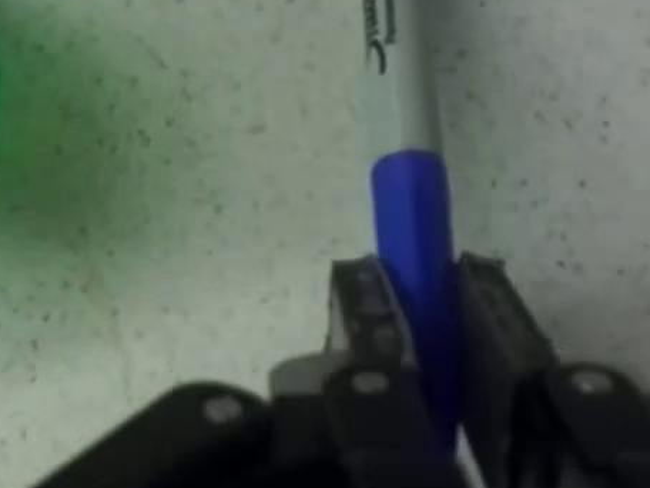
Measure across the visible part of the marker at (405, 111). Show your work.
Real size ≈ 1.2 cm
Endpoints: (364, 116), (436, 109)
Size in pixels = √((436 - 364)² + (116 - 109)²) = 72 px
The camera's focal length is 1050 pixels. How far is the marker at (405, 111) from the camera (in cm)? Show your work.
Depth = focal length · real size / size in pixels = 1050 · 1.2 / 72 = 17.5 cm
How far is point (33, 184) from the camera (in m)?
0.219
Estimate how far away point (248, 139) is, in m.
0.214
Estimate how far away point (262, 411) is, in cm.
12.2
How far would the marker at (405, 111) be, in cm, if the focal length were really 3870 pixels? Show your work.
Depth = focal length · real size / size in pixels = 3870 · 1.2 / 72 = 64.5 cm
